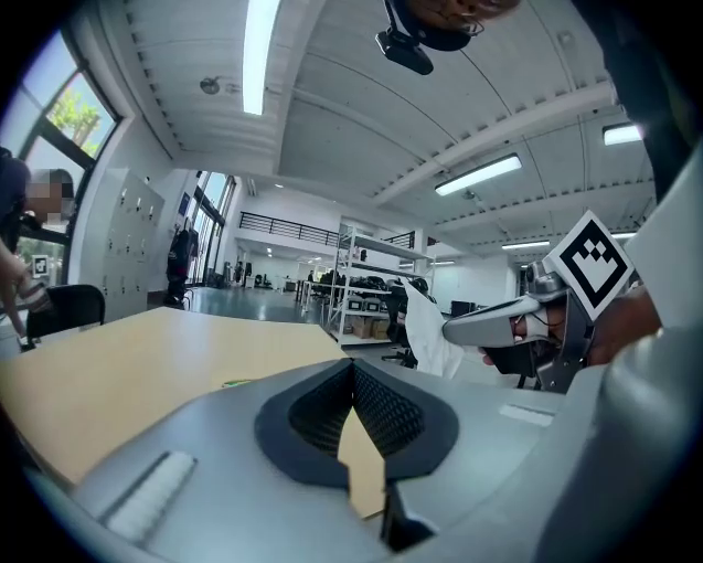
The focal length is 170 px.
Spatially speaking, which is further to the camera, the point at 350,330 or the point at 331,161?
the point at 350,330

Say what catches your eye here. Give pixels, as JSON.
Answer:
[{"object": "tissue", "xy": [424, 331]}]

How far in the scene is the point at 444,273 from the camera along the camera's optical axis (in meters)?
5.22

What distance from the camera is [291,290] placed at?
5.00 m

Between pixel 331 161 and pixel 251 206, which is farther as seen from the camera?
pixel 251 206

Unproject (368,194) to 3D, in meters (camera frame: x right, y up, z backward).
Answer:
(0.319, 1.669, -2.973)

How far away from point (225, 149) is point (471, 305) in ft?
22.69

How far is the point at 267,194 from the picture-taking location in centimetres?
412.8

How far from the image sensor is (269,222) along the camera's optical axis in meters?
4.27

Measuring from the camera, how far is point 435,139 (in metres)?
1.44

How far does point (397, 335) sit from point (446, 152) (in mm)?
2324

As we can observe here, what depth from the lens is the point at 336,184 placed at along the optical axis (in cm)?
270.0

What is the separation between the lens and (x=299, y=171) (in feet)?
7.87

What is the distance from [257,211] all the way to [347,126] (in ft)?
12.14

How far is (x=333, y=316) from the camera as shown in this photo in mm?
2642

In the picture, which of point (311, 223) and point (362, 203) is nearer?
point (362, 203)

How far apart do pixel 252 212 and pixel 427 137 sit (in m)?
4.51

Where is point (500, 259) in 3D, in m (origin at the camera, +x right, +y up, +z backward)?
(4.494, 0.638, -4.018)
